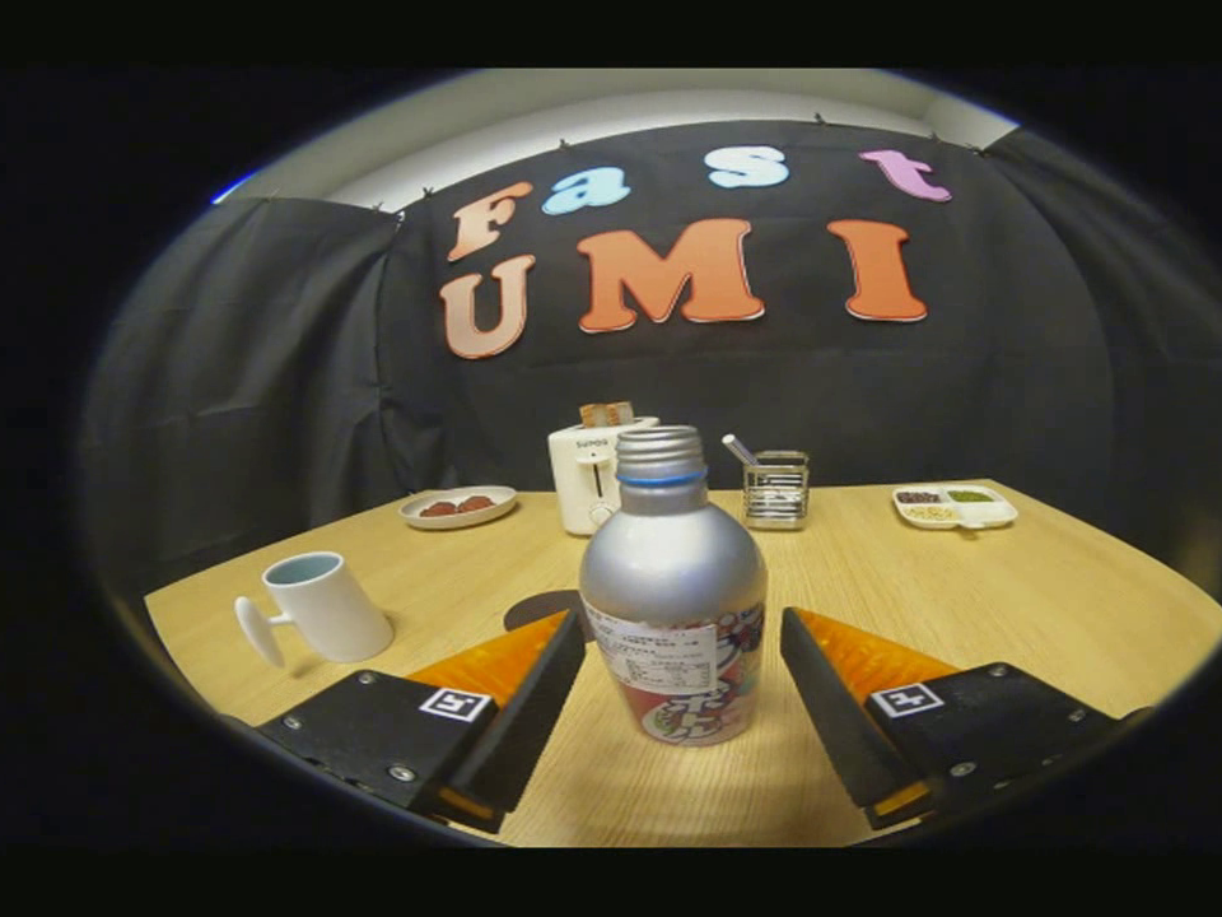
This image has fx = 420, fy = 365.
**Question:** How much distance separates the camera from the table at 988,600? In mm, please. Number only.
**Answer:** 275

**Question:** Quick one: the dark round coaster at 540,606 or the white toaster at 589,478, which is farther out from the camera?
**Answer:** white toaster

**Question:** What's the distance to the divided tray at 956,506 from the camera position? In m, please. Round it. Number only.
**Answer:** 0.47

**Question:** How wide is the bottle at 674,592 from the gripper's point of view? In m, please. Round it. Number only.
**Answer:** 0.07

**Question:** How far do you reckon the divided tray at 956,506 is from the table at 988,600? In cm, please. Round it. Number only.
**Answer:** 23

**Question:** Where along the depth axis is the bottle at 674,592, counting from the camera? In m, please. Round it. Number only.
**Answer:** 0.14

